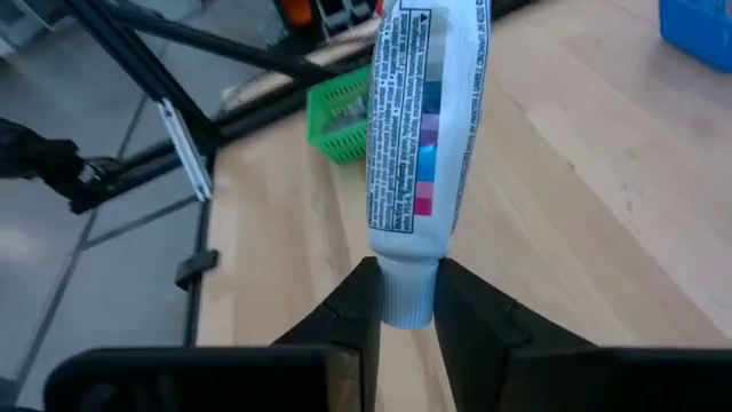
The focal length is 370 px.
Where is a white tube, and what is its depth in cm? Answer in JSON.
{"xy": [430, 58], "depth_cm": 8.2}
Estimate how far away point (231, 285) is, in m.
0.42
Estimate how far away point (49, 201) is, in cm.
258.9
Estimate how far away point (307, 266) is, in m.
0.40
